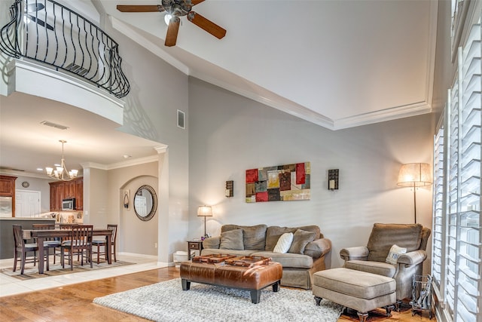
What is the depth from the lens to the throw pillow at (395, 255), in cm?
391.0
